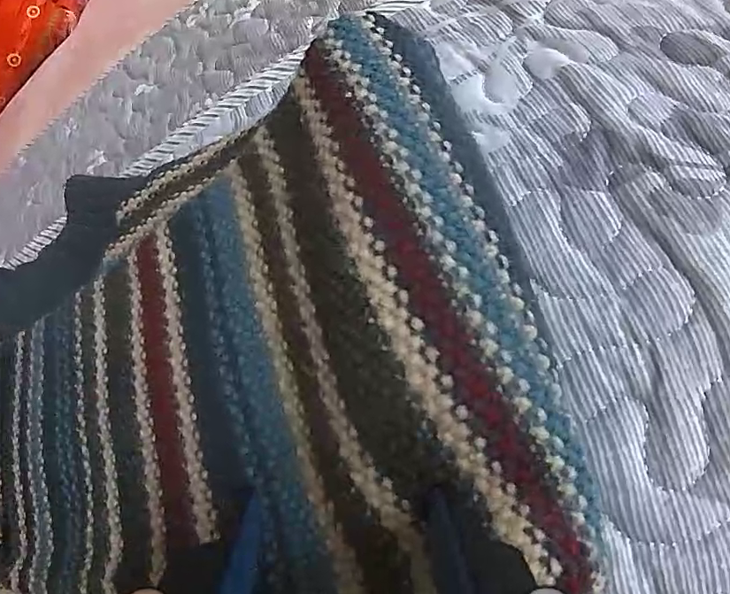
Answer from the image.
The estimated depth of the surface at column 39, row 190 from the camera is 358 mm.
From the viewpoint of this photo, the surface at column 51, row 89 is 464 mm away.
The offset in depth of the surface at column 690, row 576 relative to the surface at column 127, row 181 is -153 mm.
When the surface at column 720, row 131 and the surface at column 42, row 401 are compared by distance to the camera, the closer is the surface at column 720, row 131.
